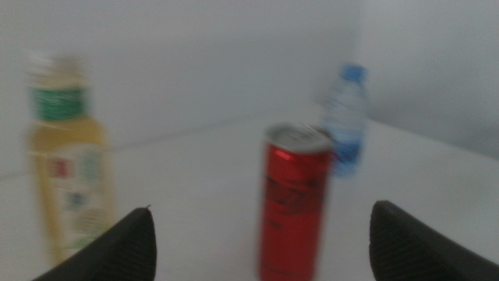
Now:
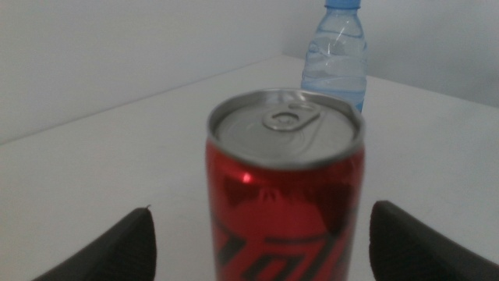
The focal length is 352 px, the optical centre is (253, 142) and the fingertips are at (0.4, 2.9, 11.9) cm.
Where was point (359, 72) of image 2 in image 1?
[360, 119]
